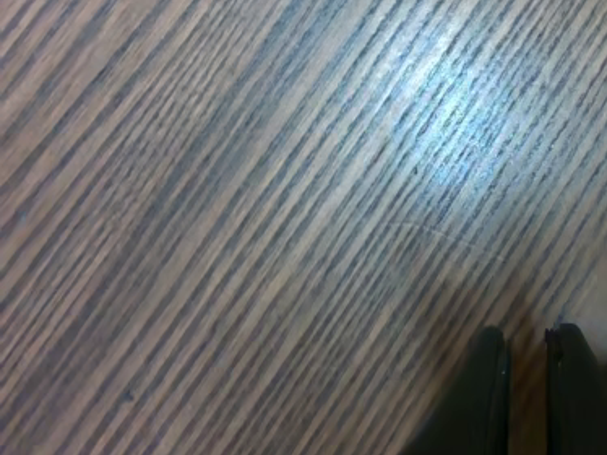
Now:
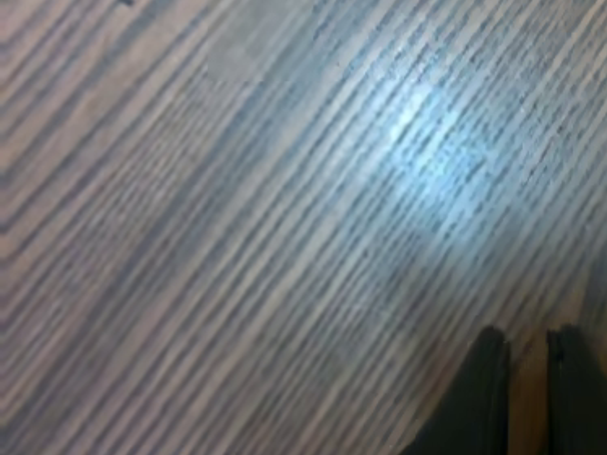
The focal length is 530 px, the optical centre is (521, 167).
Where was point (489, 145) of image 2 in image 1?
[544, 56]
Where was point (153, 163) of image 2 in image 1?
[189, 76]
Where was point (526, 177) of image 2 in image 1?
[585, 89]
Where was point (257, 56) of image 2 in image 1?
out of view
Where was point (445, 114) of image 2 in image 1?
[497, 22]
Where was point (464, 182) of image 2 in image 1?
[518, 96]
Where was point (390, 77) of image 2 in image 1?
out of view
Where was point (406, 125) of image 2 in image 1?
[455, 35]
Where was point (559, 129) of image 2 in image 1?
out of view
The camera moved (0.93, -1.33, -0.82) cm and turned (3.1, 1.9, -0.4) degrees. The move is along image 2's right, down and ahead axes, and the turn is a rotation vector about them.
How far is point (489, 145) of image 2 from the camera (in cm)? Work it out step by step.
Same point in image 1: (544, 56)
Lens distortion: small
Corrected for the turn = (544, 56) rotated by (-3.1, -1.9, 0.4) degrees = (527, 86)
Disparity in y = 86 - 145 = -59 px
Pixels from centre = 86 - 167 = -81 px
Depth = (focal length × move down - pixels from centre × move ahead) / disparity = (530 × (-1.33) - (-81) × (-0.82)) / (-59) = (-704.9 - 66.42) / (-59) = -771.32 / (-59) = 13.1 cm
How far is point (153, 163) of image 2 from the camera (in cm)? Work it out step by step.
Same point in image 1: (189, 76)
Lens distortion: small
Corrected for the turn = (189, 76) rotated by (-3.1, -1.9, 0.4) degrees = (167, 101)
Disparity in y = 101 - 163 = -62 px
Pixels from centre = 101 - 167 = -66 px
Depth = (focal length × move down - pixels from centre × move ahead) / disparity = (530 × (-1.33) - (-66) × (-0.82)) / (-62) = (-704.9 - 54.12) / (-62) = -759.02 / (-62) = 12.2 cm
